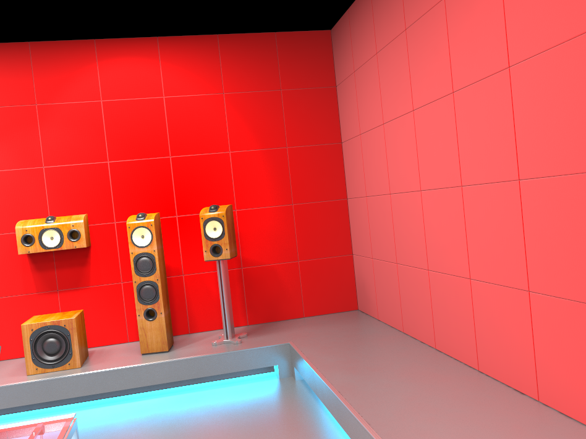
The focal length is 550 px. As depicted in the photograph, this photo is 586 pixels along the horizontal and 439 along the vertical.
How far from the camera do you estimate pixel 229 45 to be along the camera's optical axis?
184 inches

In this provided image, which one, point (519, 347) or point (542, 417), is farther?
point (519, 347)

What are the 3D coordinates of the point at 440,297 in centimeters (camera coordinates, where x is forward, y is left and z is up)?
(331, -89, -47)

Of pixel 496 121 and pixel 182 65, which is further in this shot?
pixel 182 65

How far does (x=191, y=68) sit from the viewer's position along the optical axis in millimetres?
4602

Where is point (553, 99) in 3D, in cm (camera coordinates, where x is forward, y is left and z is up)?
(218, -103, 47)

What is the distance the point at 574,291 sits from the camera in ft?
7.13

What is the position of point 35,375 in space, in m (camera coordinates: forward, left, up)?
(3.77, 1.79, -1.08)

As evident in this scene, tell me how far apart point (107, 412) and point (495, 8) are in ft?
10.8

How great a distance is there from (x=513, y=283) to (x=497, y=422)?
2.09 feet

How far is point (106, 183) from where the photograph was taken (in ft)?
14.6

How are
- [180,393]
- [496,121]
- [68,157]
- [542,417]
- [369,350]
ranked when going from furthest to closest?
[68,157], [180,393], [369,350], [496,121], [542,417]

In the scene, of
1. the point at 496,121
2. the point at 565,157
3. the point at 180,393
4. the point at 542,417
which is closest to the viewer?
the point at 565,157

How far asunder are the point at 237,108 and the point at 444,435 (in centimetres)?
325

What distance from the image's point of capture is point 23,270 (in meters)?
4.33

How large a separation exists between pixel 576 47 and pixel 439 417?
1597mm

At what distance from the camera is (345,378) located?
120 inches

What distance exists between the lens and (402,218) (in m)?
3.74

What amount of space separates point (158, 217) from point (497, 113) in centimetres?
260

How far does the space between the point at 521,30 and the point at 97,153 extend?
10.9 ft

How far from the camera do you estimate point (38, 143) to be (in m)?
4.35

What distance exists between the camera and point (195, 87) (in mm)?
4609

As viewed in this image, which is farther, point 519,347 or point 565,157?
point 519,347
